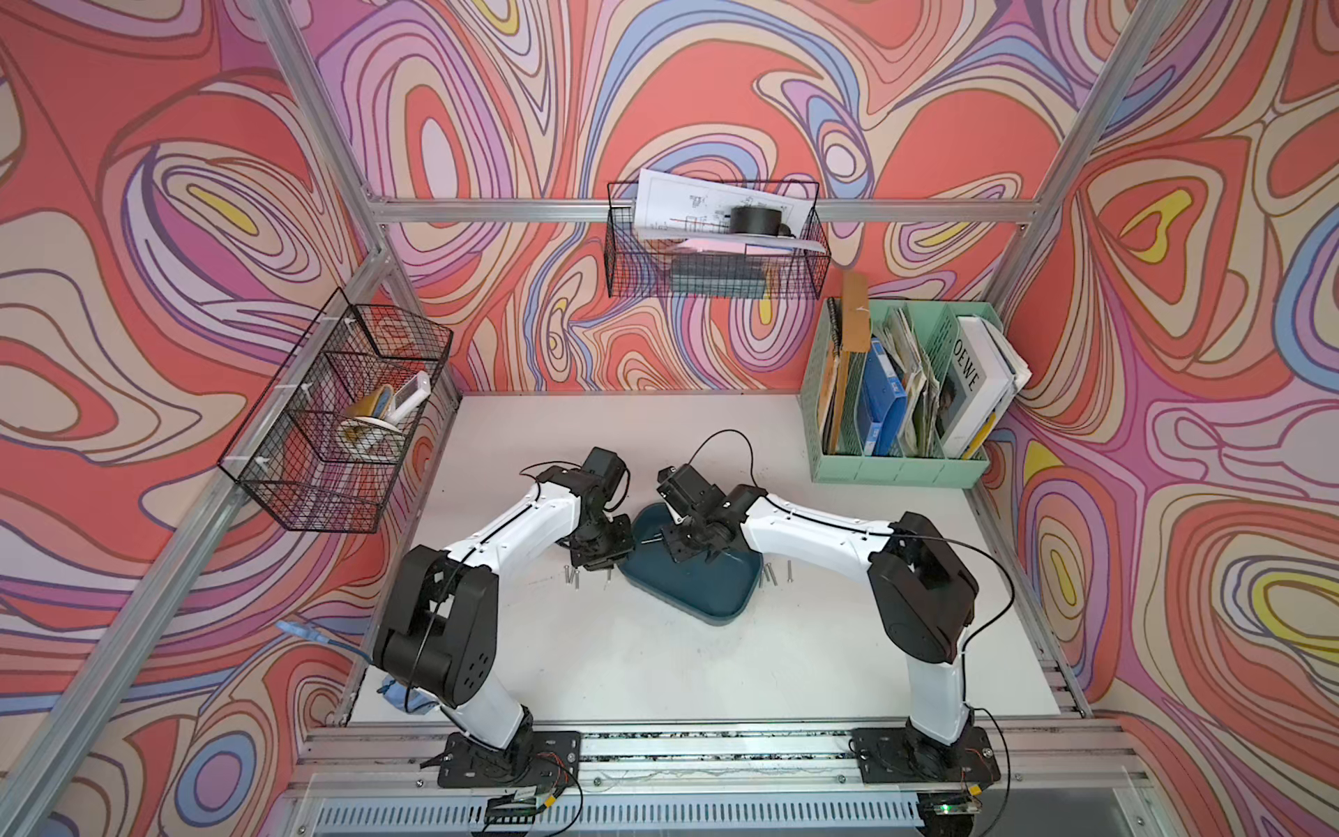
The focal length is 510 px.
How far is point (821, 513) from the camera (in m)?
0.597
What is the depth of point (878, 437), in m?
0.993
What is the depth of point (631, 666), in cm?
84.4
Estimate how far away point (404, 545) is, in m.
1.030
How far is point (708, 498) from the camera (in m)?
0.720
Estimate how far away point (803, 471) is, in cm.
108.3
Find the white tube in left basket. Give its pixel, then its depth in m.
(409, 397), 0.756 m
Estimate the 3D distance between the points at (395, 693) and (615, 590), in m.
0.361
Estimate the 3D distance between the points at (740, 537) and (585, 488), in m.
0.206
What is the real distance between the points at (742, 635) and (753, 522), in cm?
33.8
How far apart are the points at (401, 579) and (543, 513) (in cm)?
15.9
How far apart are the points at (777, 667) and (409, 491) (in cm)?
80.9
